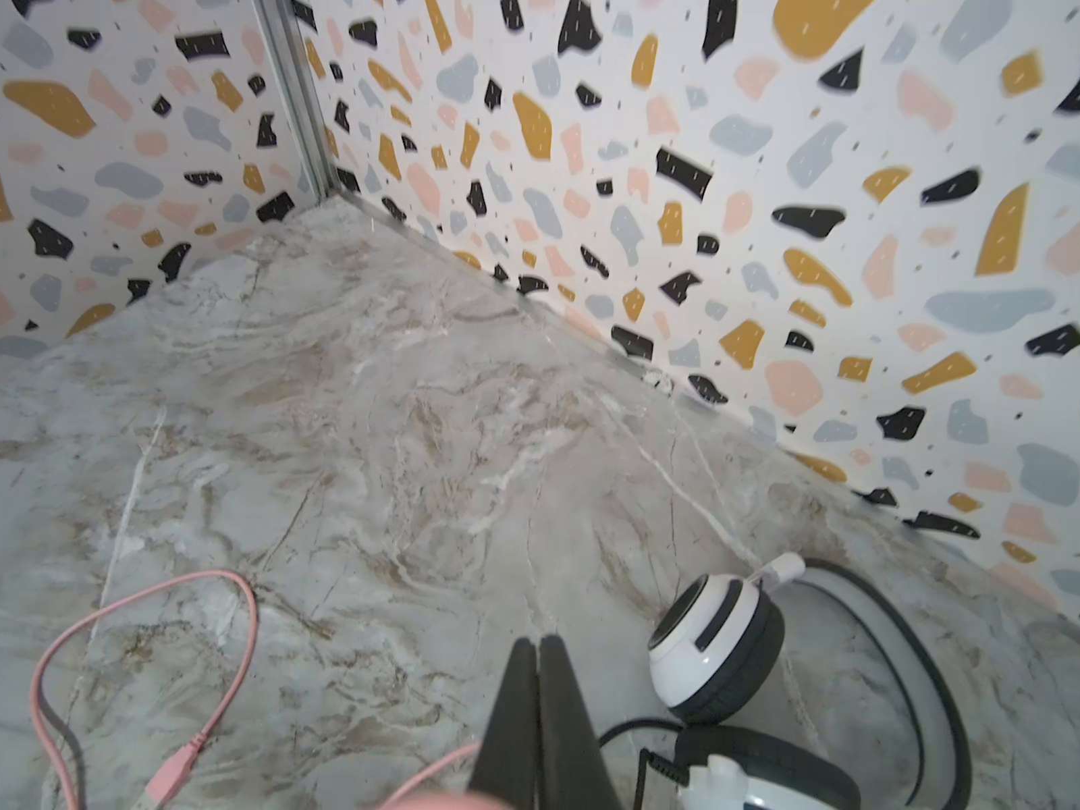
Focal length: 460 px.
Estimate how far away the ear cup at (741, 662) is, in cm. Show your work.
Real size ≈ 8.6 cm
Endpoints: (694, 724), (781, 613)
Size in pixels = √((781 - 694)² + (724 - 613)²) = 141 px
Depth = focal length · real size / size in pixels = 460 · 8.6 / 141 = 28.1 cm
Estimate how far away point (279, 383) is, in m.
0.476
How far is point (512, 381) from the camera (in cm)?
50.4
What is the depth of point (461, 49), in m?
0.452
